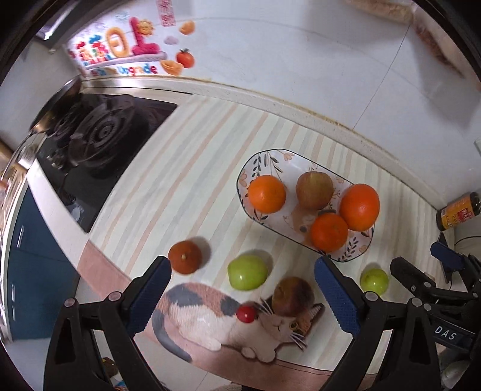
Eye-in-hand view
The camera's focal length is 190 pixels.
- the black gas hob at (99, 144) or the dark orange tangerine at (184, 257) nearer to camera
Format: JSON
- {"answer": "dark orange tangerine"}
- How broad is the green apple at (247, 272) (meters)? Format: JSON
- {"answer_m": 0.059}
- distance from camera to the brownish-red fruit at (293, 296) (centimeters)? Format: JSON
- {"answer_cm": 22.3}
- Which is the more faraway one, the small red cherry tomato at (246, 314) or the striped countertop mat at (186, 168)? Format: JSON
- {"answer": "striped countertop mat"}
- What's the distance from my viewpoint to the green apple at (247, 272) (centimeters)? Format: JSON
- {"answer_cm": 24.8}
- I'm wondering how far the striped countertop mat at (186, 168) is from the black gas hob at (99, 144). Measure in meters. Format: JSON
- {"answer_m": 0.273}
